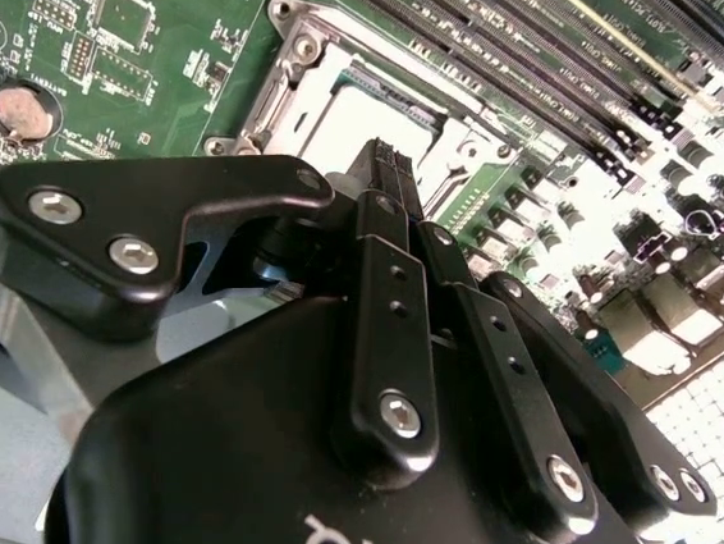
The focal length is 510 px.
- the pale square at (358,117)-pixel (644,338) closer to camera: pale square at (358,117)
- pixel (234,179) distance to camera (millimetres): 103
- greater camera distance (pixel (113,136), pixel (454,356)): pixel (113,136)
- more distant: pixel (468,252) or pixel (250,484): pixel (468,252)
